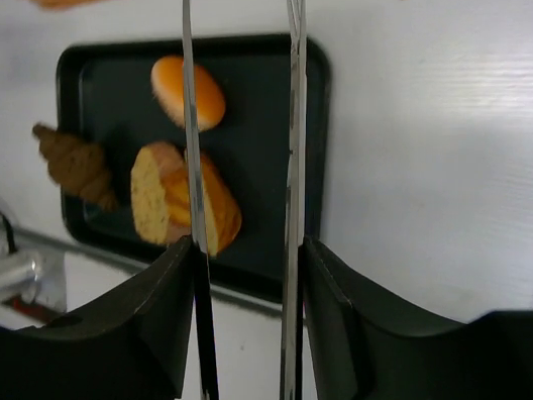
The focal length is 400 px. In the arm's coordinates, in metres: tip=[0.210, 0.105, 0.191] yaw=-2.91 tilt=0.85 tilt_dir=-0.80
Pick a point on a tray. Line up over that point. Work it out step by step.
Tray: at (108, 105)
Spot straight below the gripper: (376, 176)
Error right in the picture ≈ -0.311 m
Error up in the picture ≈ 0.064 m
Picture right, in the arm's axes = (cos(yaw), sin(yaw)) = (cos(-2.91), sin(-2.91)) = (-0.973, -0.230)
Picture up, in the arm's axes = (-sin(yaw), cos(yaw)) = (0.230, -0.973)
Move = error right × picture right + error up × picture up = -0.311 × (-0.973, -0.230) + 0.064 × (0.230, -0.973) = (0.317, 0.009) m
Target = tip + move = (0.210, 0.105) + (0.317, 0.009) = (0.527, 0.114) m
Distance to move = √(0.317² + 0.009²) = 0.317 m
Lined up already (within 0.02 m)? 0.317 ≥ 0.02, so no
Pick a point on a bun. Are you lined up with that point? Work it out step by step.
Bun: at (169, 68)
Spot straight below the gripper: (376, 176)
Error right in the picture ≈ -0.183 m
Error up in the picture ≈ 0.094 m
Picture right, in the arm's axes = (cos(yaw), sin(yaw)) = (cos(-2.91), sin(-2.91)) = (-0.973, -0.230)
Picture up, in the arm's axes = (-sin(yaw), cos(yaw)) = (0.230, -0.973)
Move = error right × picture right + error up × picture up = -0.183 × (-0.973, -0.230) + 0.094 × (0.230, -0.973) = (0.200, -0.049) m
Target = tip + move = (0.210, 0.105) + (0.200, -0.049) = (0.410, 0.056) m
Distance to move = √(0.200² + (-0.049)²) = 0.206 m
Lined up (within 0.02 m)? 0.206 ≥ 0.02, so no
